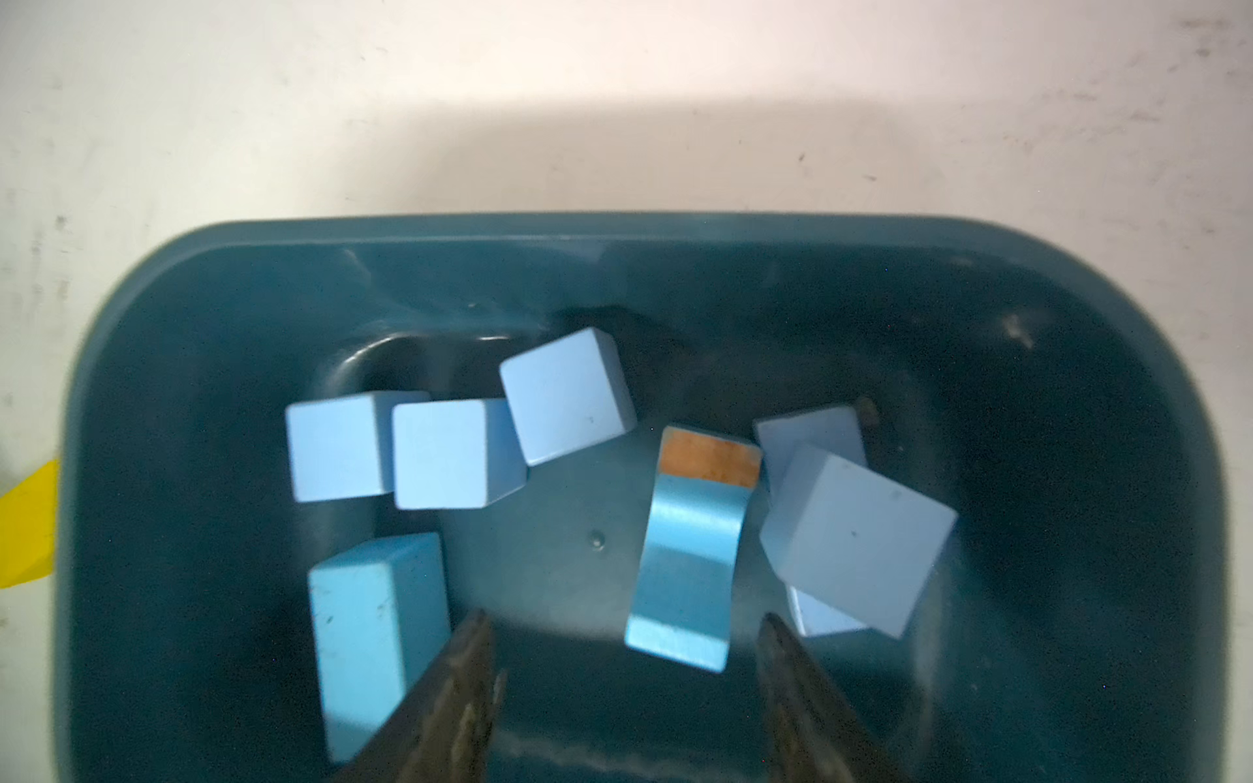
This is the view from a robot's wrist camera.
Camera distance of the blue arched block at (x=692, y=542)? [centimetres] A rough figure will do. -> about 13cm
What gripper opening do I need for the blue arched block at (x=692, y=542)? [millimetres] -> about 27mm
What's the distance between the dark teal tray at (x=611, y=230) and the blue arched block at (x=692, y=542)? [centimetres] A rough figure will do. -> about 8cm
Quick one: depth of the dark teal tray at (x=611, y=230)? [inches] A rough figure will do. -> about 3in
